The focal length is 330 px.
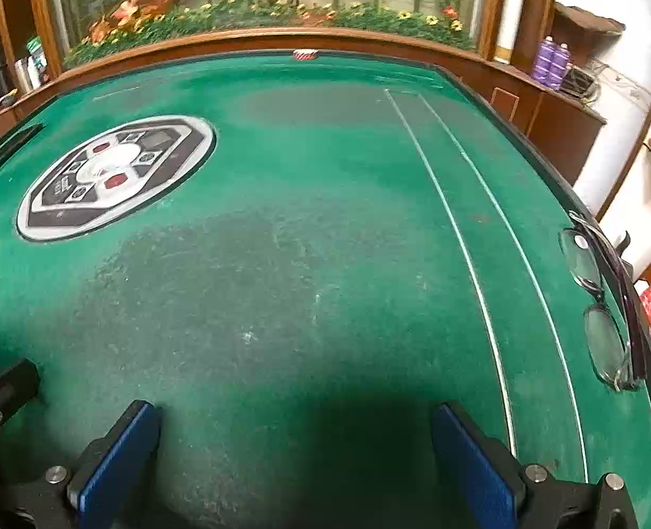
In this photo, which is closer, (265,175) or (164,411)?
(164,411)

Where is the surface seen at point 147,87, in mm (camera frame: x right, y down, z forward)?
(-266, -291, 401)

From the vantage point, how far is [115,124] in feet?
0.972

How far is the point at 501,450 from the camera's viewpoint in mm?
72

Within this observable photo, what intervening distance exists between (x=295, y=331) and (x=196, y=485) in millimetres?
74

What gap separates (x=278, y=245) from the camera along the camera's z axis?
6.55 inches

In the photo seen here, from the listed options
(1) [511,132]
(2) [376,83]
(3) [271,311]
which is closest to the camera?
(3) [271,311]

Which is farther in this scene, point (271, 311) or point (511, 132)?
point (511, 132)

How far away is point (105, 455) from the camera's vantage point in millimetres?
63

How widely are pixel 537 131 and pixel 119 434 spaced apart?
4.801ft

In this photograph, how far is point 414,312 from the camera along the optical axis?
0.472 feet

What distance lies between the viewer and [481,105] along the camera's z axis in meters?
0.369

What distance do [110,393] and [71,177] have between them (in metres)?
0.224

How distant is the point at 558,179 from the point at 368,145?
182mm

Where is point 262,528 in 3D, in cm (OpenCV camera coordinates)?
(-1.9, 8.5, 7.9)

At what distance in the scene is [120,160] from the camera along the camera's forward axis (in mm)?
230

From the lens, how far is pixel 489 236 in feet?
0.616

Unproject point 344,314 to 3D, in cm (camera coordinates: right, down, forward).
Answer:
(0.8, 2.2, 14.0)

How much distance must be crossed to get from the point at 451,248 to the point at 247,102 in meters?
0.264

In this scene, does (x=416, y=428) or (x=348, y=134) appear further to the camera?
(x=348, y=134)

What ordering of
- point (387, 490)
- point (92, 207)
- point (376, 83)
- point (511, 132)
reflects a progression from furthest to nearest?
1. point (376, 83)
2. point (511, 132)
3. point (92, 207)
4. point (387, 490)

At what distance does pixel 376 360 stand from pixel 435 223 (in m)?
0.102

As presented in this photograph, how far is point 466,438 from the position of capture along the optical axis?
0.269 feet
